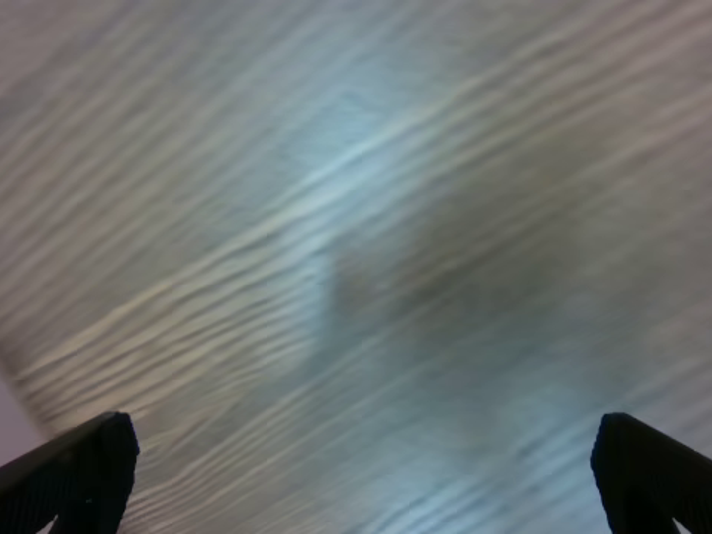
quick q: pixel (175, 350) farther from cam than pixel (668, 83)?
=> Yep.
Tell me the distance from the viewpoint to pixel (395, 147).
=> 0.220 metres.
Range to pixel (321, 33)?
=> 0.216 metres.
Of pixel (456, 46) and pixel (106, 358), which one is farther from the camera?
=> Pixel (106, 358).
